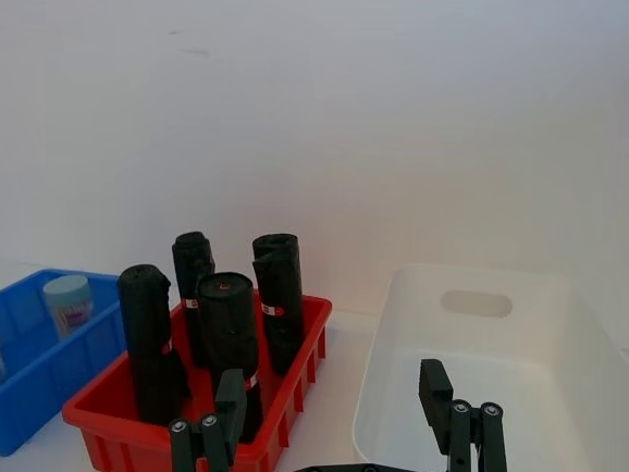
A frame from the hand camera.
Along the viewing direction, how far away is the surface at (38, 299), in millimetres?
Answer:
585 millimetres.
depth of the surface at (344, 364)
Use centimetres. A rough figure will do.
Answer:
51 centimetres.
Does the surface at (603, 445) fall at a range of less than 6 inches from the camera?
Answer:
No.
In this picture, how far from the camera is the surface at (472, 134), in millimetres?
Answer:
486 millimetres.
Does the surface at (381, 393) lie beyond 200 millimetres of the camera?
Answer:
Yes.
